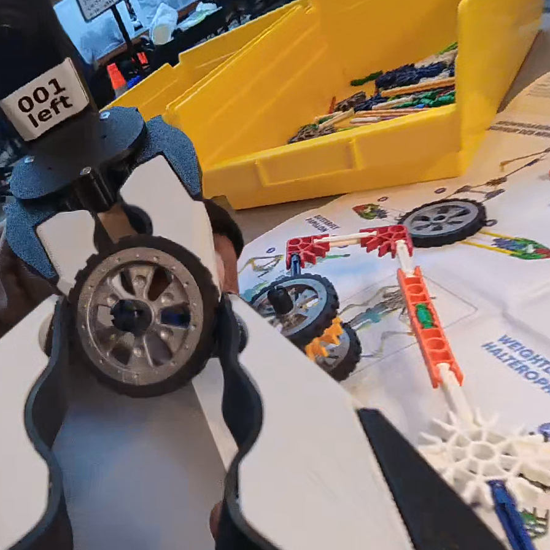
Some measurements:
measured distance the wheel at (144, 325) to the spot at (234, 286): 10.9cm
depth order the spot at (121, 8) vs the spot at (242, 398) - farther: the spot at (121, 8)
viewer distance to the spot at (476, 455): 18.3cm
the wheel at (144, 325) range from camera: 13.3cm
